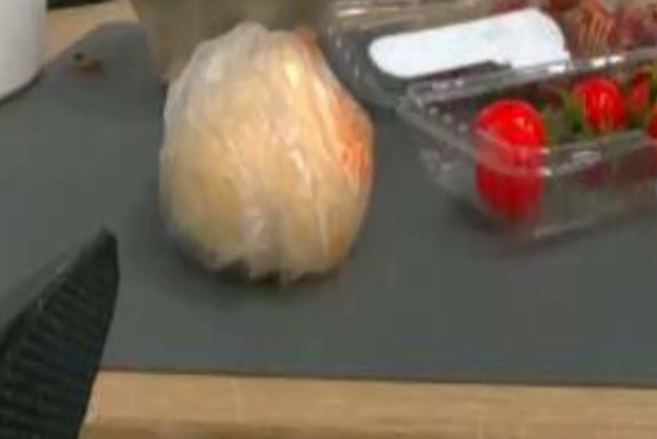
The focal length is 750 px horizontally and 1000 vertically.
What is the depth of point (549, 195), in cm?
28.4
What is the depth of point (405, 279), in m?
0.266
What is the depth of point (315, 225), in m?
0.244
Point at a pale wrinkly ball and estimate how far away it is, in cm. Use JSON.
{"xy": [269, 141], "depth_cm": 24.4}
